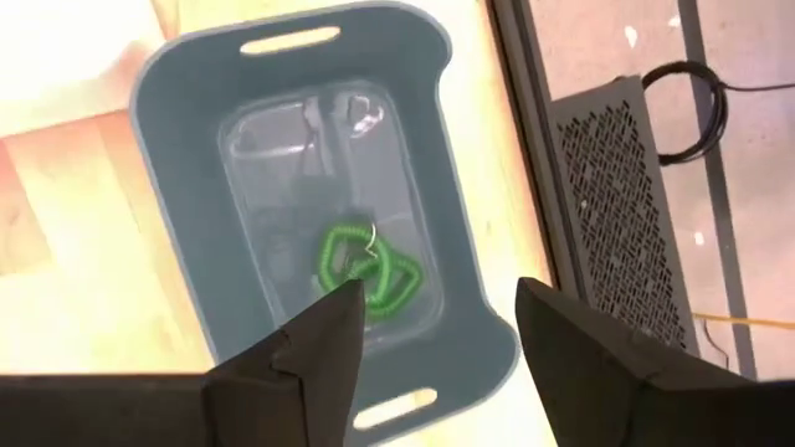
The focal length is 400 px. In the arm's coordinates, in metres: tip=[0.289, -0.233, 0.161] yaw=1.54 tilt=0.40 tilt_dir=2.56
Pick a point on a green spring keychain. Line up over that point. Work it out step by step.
Green spring keychain: at (385, 266)
Going straight down, the gripper lands at: (363, 250)
Offset right in the image ≈ 0.014 m
Offset up in the image ≈ -0.011 m
Image right, in the arm's axes = (cos(yaw), sin(yaw)) = (cos(1.54), sin(1.54)) = (0.031, 1.000)
Image up, in the arm's axes = (-sin(yaw), cos(yaw)) = (-1.000, 0.031)
Move = offset right · image right + offset up · image up = 0.014 · (0.031, 1.000) + (-0.011) · (-1.000, 0.031) = (0.011, 0.014) m
Target = tip + move = (0.289, -0.233) + (0.011, 0.014) = (0.300, -0.219) m
Length of the move = √(0.011² + 0.014²) = 0.018 m
Lined up already (within 0.02 m)? 0.018 < 0.02, so yes
